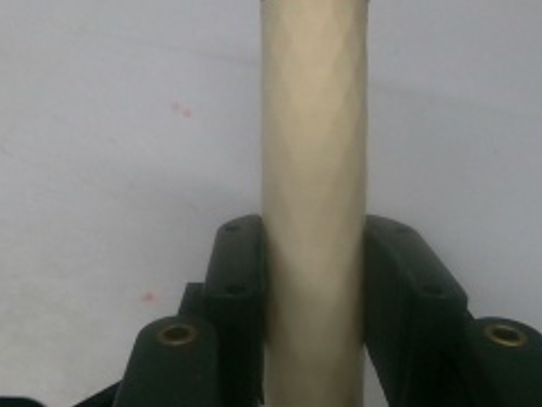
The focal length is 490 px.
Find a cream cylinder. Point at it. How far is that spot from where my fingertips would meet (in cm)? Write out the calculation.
Where the fingertips would meet: at (311, 272), depth ≈ 11.2 cm
Cream cylinder: at (315, 7), depth ≈ 9.2 cm
Forward = object depth - fingertip depth = 9.2 - 11.2 = -2.0 cm
Right of the fingertips ≈ -0.1 cm
Down from the fingertips ≈ -5.1 cm
Straight-line distance = √(forward² + right² + down²) = √((-2.0)² + (-0.1)² + (-5.1)²) = 5.5 cm
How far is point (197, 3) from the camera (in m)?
0.231
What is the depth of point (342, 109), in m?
0.092
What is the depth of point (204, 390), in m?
0.062
